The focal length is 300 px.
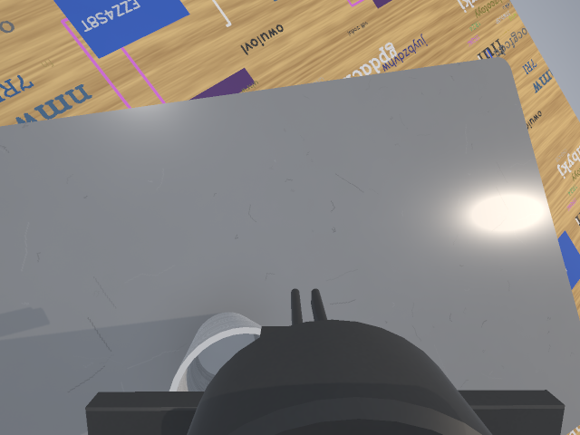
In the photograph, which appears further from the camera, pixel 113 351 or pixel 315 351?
pixel 113 351

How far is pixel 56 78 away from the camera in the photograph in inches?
7.83

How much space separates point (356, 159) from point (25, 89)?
23.9 centimetres

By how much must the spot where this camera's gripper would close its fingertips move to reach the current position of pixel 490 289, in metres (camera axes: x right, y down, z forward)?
(0.187, 0.029, 0.141)

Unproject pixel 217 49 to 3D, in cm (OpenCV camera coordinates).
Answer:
(-5.5, -12.9, 23.2)

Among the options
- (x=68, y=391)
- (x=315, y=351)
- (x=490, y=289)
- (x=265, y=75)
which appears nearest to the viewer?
(x=315, y=351)

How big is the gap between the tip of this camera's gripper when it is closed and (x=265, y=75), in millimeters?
181

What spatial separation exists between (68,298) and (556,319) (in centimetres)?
44.1

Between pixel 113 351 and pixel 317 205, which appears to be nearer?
pixel 113 351

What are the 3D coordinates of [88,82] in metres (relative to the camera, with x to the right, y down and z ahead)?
(-0.137, -0.091, 0.204)

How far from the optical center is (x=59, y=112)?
198 mm

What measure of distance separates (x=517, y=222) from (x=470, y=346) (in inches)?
5.34

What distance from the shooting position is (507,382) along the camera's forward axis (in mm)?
289

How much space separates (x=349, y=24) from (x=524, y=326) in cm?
33.6

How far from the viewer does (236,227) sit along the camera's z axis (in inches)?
8.88

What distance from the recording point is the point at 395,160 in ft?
0.89

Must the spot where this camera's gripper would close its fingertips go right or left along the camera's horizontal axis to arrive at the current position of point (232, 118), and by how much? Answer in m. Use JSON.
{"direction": "left", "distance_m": 0.052}

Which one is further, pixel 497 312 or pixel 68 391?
pixel 497 312

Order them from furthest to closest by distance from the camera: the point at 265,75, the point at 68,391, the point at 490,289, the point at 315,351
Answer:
the point at 490,289
the point at 265,75
the point at 68,391
the point at 315,351

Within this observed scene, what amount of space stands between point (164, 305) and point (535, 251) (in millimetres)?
358

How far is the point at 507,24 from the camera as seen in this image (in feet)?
1.07

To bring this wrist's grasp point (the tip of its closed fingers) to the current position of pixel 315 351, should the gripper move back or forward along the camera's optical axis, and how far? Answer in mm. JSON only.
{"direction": "back", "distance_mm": 98}

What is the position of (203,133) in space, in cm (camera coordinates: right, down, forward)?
(-6.4, -6.2, 22.4)

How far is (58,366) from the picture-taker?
0.614ft

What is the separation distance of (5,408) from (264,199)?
0.665 ft

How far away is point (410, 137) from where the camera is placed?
0.28 meters

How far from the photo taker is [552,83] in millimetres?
340
